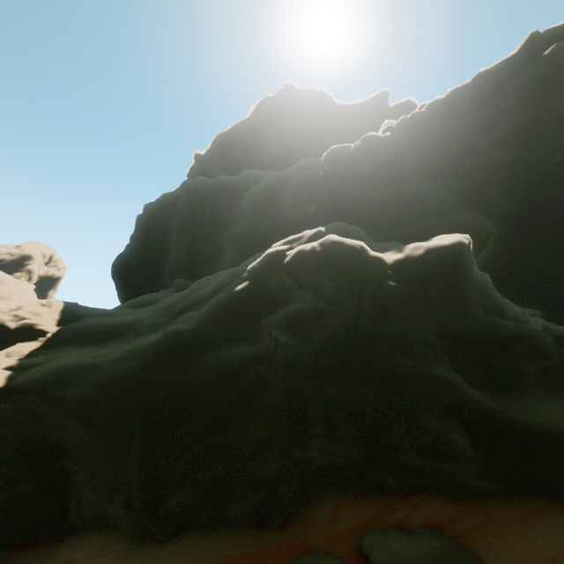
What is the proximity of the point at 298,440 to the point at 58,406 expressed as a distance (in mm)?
7647

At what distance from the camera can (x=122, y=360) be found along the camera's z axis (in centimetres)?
934

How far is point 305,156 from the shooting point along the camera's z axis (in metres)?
45.6

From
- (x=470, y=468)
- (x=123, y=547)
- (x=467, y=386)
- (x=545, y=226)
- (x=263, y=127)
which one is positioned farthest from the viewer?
(x=263, y=127)

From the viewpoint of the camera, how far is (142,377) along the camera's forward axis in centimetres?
863

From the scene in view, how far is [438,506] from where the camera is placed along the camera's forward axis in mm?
8078

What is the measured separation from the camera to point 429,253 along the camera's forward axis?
26.7ft

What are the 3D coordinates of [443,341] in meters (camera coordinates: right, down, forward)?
(4.62, 1.70, 8.06)

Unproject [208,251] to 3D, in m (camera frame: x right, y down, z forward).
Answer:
(-7.23, -2.99, 27.70)

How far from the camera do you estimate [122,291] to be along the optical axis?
30.9 m

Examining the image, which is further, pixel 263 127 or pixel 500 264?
pixel 263 127

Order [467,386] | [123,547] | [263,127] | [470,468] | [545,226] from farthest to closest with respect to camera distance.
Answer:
[263,127] → [545,226] → [123,547] → [470,468] → [467,386]

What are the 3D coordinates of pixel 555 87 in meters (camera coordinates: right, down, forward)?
(13.38, -9.50, 13.79)

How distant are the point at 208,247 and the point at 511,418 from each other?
82.4ft

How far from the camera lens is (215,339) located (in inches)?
399

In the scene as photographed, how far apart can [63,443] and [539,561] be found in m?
14.6

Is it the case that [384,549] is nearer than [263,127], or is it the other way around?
[384,549]

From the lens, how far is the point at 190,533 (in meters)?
8.60

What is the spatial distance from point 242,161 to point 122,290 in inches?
1049

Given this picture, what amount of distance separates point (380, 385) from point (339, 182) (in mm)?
13558

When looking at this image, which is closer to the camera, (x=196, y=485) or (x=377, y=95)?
(x=196, y=485)

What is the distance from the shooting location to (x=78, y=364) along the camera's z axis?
31.5ft

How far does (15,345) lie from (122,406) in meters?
8.67
